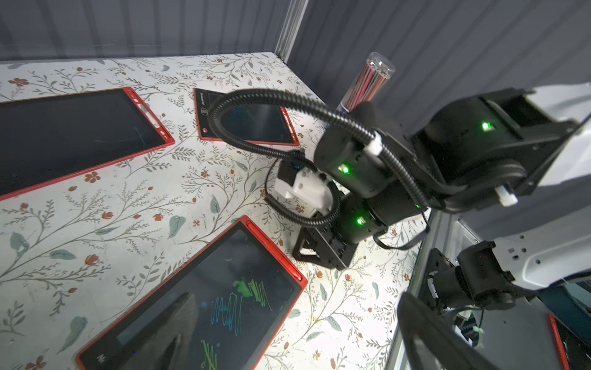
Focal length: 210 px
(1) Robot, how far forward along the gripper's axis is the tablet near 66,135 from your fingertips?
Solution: 22.9 cm.
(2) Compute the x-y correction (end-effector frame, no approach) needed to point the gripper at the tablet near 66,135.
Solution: 32.5 cm to the left, then 1.3 cm up.
